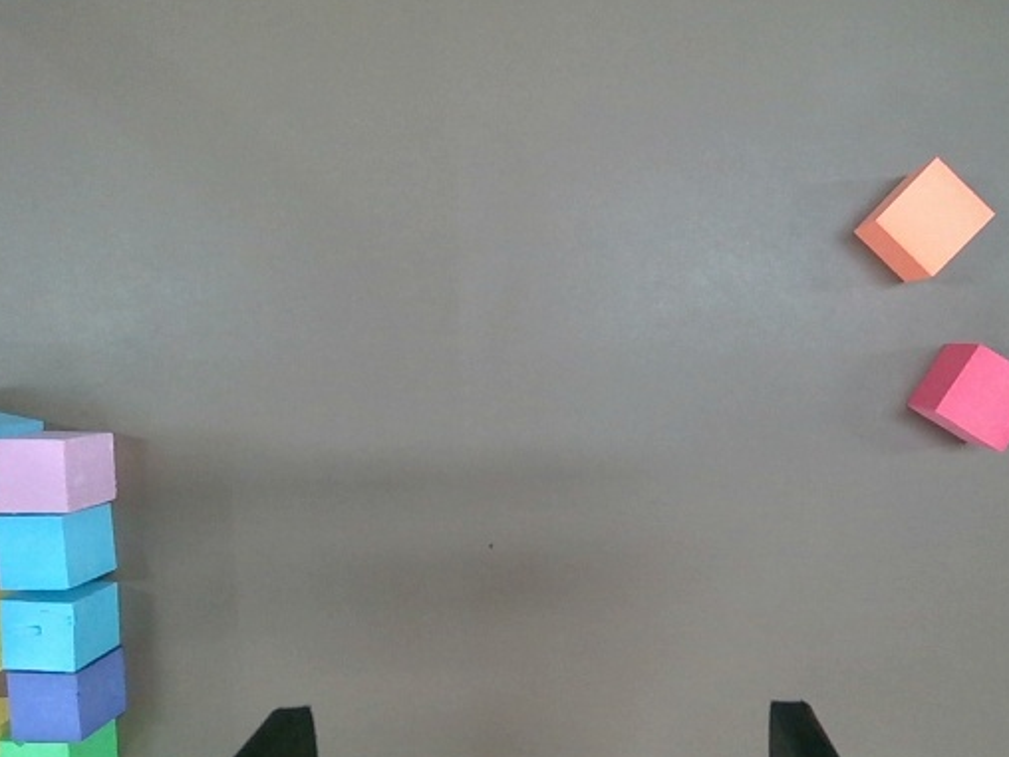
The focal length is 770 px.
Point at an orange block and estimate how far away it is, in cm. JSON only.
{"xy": [932, 215], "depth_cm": 55.1}
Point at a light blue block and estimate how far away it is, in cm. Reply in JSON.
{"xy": [54, 632], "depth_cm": 62.3}
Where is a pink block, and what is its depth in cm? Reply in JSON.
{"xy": [976, 394], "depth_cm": 56.9}
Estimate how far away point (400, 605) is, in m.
0.67
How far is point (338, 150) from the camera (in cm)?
62.2
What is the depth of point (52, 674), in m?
0.63
